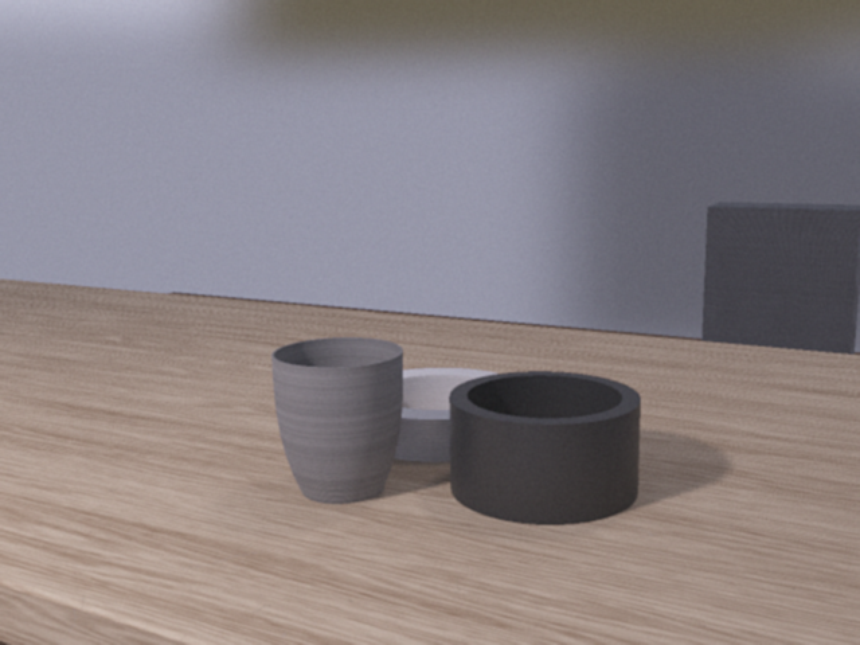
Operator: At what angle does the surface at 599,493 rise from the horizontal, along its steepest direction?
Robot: 90 degrees
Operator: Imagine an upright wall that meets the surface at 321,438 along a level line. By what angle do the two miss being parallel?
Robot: 7 degrees
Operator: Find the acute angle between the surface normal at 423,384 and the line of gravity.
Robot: 90 degrees
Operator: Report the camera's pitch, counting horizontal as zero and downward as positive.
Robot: 12 degrees
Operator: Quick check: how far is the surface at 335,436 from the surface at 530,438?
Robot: 9 centimeters
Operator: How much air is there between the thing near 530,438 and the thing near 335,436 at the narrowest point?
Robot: 2 centimeters
